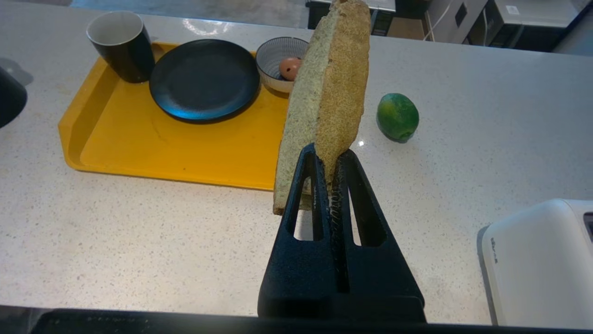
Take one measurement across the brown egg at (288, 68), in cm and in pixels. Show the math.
Real size ≈ 4.4 cm
Endpoints: (284, 78), (293, 57)
Size in pixels = √((293 - 284)² + (78 - 57)²) = 23 px
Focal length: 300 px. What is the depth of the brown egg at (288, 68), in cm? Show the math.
Distance from the camera = focal length × real size / size in pixels = 300 × 4.4 / 23 = 57.4 cm
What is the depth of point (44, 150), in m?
0.488
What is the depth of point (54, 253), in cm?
41.0
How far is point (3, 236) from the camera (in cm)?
41.8
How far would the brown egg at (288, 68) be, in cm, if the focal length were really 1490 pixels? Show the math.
Distance from the camera = focal length × real size / size in pixels = 1490 × 4.4 / 23 = 285.0 cm
